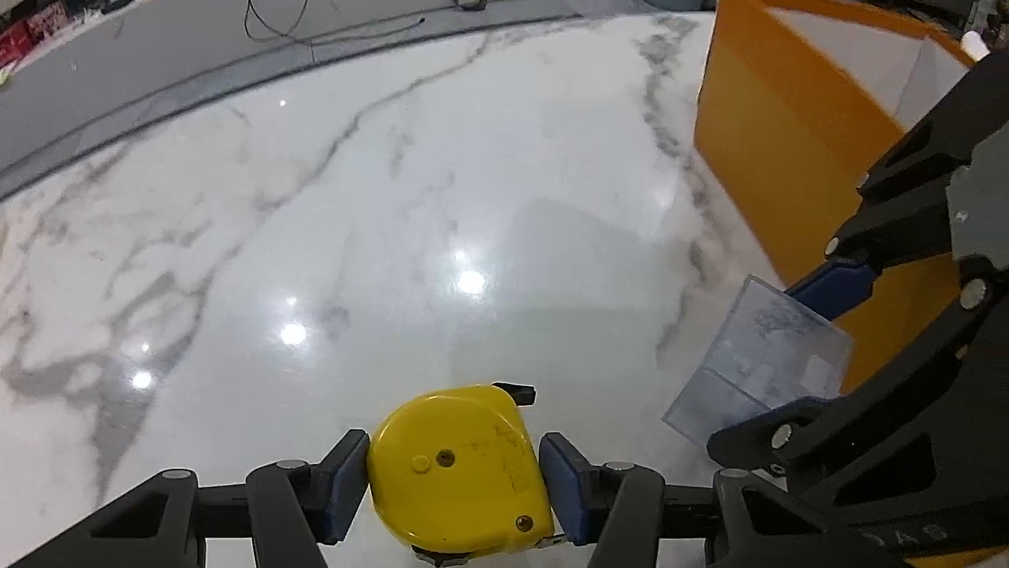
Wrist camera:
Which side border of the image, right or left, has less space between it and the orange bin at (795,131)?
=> right
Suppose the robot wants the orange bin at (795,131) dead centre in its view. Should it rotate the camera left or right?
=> right
